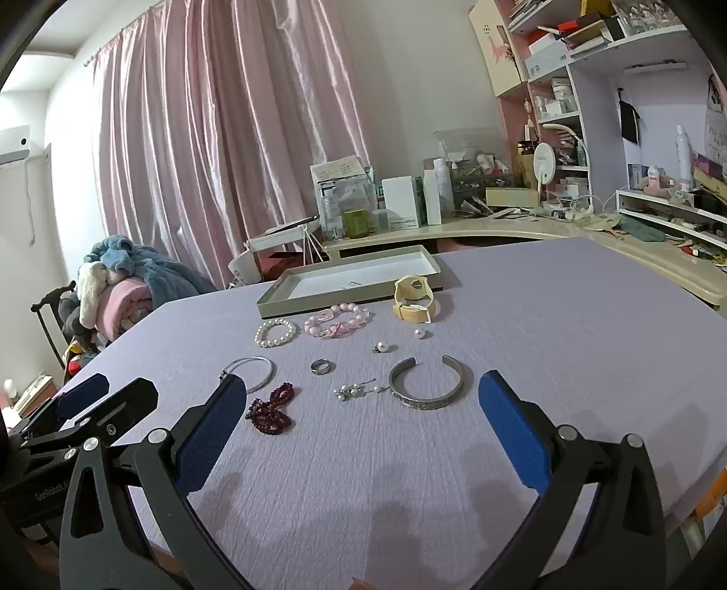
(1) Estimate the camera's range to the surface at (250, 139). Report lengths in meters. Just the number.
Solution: 1.095
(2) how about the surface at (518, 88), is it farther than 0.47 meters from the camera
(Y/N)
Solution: Y.
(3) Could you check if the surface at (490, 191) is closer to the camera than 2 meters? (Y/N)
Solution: Y.
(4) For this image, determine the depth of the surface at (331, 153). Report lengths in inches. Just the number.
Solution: 45.5
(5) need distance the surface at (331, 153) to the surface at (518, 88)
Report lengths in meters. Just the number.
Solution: 0.919
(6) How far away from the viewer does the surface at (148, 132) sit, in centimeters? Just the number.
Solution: 99.9
